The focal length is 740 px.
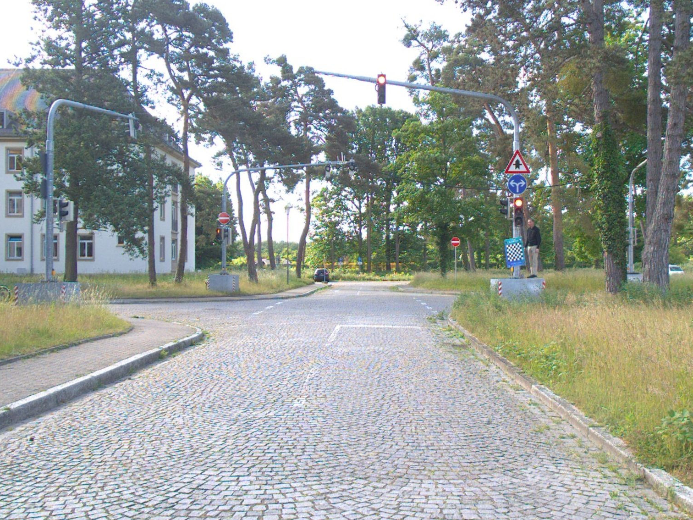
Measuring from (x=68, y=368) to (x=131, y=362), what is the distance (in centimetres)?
113

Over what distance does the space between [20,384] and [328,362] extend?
4472mm

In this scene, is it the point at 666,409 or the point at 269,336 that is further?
the point at 269,336

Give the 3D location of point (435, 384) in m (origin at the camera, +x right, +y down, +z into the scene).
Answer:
(1.20, 1.60, 9.95)

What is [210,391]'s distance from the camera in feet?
31.4

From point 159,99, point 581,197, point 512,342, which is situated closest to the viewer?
point 512,342

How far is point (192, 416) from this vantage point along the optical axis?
7.90 m

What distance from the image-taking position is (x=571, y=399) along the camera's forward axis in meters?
8.61

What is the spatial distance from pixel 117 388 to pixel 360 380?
3518 mm

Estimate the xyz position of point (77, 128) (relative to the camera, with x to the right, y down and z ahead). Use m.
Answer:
(-12.98, -6.06, 36.58)

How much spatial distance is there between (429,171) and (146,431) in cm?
4562

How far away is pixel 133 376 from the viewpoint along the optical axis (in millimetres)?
11757

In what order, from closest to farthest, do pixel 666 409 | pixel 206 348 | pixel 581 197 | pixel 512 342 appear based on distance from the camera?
pixel 666 409
pixel 512 342
pixel 206 348
pixel 581 197

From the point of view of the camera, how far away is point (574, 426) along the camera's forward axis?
7675 mm

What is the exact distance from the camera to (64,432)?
24.2 feet

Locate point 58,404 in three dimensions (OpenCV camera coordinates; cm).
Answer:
(-351, 168, 923)

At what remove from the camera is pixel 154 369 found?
12.3m

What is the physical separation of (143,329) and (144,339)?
3003 mm

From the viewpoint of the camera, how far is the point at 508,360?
1234 cm

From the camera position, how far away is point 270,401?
8613 millimetres

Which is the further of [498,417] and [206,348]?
[206,348]

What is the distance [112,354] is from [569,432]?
835cm

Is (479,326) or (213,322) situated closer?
(479,326)
